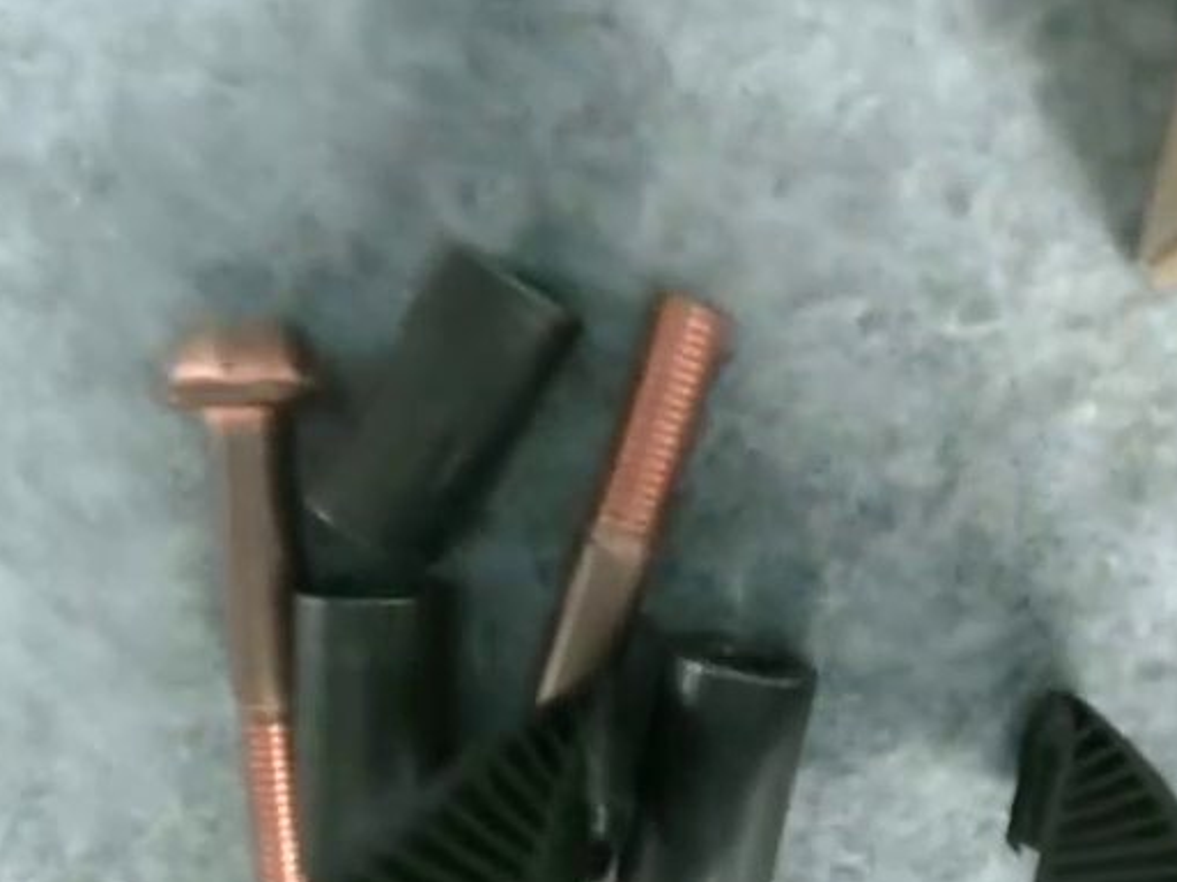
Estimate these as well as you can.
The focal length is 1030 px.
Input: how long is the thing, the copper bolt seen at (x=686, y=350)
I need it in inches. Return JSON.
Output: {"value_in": 1.7}
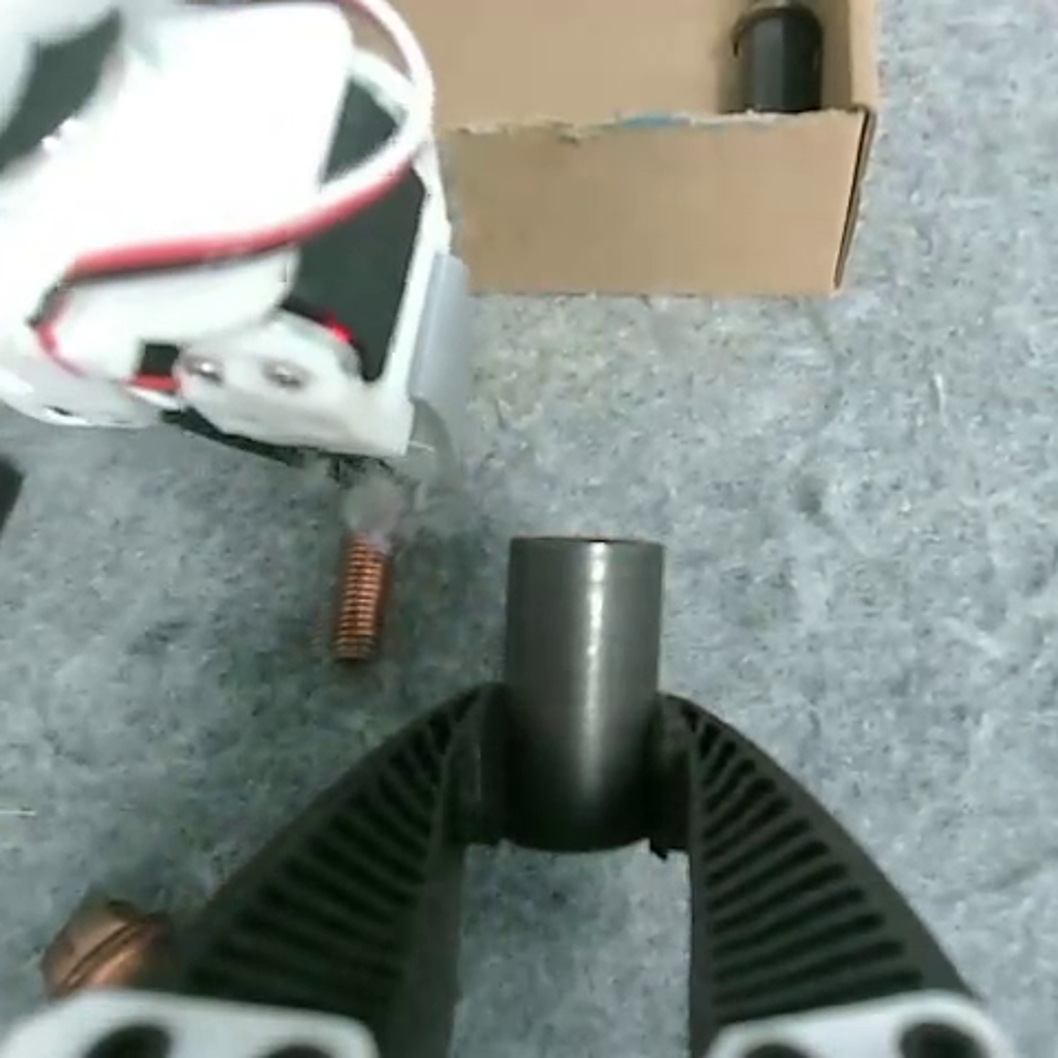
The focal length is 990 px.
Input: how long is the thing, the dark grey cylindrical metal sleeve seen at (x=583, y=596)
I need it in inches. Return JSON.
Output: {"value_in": 1.3}
